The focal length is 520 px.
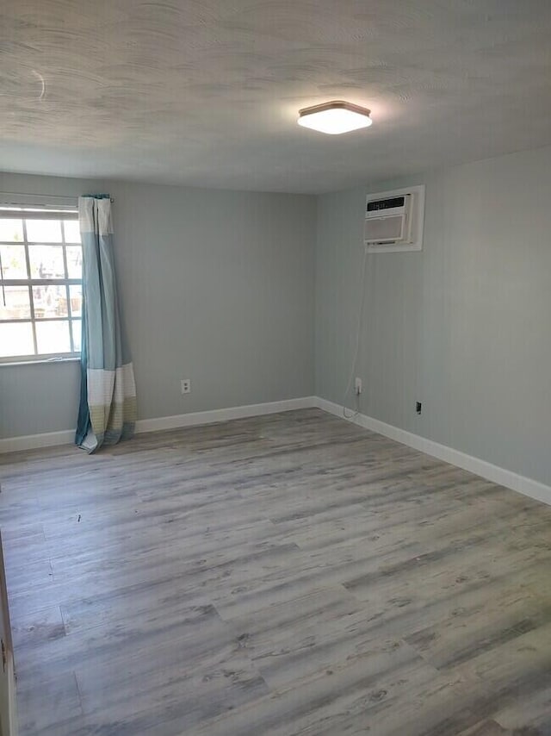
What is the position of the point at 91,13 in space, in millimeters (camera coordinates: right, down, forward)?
(-507, -978, 1440)

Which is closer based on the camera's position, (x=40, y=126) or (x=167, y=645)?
(x=167, y=645)

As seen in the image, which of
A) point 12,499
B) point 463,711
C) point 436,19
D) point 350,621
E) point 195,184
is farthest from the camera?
point 195,184

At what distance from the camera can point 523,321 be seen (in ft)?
11.1

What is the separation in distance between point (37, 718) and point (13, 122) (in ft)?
8.49

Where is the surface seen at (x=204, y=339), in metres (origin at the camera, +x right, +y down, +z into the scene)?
(-0.68, -0.27, 4.97)

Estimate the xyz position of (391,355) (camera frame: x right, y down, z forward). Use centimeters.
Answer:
(101, -11, 455)

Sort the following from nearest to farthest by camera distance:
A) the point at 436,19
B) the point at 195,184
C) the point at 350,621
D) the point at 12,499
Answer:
the point at 436,19 → the point at 350,621 → the point at 12,499 → the point at 195,184

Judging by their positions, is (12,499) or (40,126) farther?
(12,499)

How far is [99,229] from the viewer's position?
4.26 metres

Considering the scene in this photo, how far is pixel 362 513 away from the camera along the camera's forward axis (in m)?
3.25

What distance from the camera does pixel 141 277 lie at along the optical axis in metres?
4.59

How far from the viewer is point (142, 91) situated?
209 cm

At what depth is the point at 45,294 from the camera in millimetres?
4324

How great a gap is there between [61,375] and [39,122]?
7.59 ft

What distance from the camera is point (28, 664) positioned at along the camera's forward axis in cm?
202

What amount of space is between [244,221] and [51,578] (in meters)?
3.51

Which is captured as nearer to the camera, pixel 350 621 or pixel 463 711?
pixel 463 711

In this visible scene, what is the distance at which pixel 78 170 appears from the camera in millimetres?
3891

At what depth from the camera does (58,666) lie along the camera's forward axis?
2.02m

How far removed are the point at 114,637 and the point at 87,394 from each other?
2576 mm

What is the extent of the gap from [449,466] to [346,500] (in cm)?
103

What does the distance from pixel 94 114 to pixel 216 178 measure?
6.22 ft
